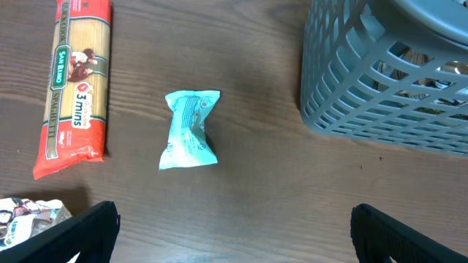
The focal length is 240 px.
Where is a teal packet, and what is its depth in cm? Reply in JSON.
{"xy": [187, 153], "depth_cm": 32.4}
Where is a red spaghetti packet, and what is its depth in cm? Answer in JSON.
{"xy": [74, 124], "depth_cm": 33.1}
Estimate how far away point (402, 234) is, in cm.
6.7
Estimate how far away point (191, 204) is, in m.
0.341
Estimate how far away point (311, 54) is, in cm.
33.2
